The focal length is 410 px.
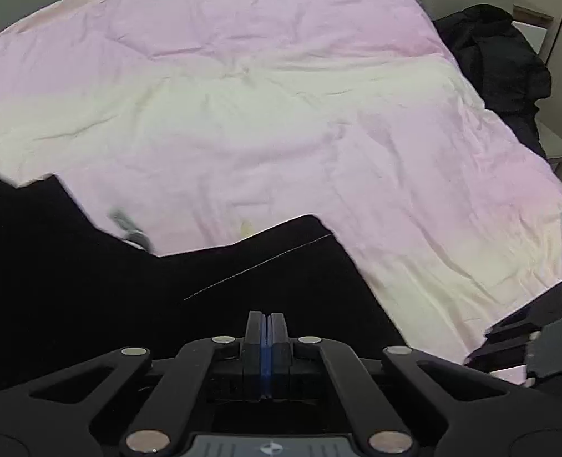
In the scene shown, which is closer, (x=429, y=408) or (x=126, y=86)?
(x=429, y=408)

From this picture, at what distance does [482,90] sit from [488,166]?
503mm

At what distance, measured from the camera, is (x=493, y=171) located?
0.60m

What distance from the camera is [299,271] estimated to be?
40.5 centimetres

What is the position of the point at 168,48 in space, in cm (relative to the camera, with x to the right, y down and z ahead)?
(-21.4, -34.4, 71.6)

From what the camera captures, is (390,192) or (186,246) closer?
(186,246)

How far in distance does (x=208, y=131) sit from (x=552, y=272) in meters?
0.51

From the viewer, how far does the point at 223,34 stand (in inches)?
29.53

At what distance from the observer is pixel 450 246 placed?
470 mm

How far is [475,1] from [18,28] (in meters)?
1.30

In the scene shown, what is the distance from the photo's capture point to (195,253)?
1.324 feet

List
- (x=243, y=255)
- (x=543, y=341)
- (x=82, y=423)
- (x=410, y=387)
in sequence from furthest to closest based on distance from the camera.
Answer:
(x=243, y=255) > (x=543, y=341) > (x=410, y=387) > (x=82, y=423)

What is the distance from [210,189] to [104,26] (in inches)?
21.10

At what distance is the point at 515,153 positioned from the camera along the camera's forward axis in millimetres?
632

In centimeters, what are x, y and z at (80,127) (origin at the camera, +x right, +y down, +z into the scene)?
(-28.9, -14.5, 53.4)

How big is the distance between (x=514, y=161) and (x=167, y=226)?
1.853ft

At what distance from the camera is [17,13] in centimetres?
80.6

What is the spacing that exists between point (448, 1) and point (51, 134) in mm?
1134

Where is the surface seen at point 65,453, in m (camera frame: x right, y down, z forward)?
(-0.034, 0.036, 0.052)

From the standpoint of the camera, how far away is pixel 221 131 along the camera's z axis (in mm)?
563

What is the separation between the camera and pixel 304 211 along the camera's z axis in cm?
48.2

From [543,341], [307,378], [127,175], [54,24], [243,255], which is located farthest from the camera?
[54,24]

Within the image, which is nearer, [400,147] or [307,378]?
[307,378]
